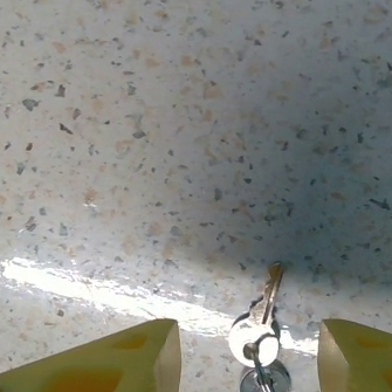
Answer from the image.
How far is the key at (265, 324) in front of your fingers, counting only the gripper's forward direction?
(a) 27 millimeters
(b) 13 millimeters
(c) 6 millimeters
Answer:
a
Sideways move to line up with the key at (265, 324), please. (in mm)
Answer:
5 millimeters to the right
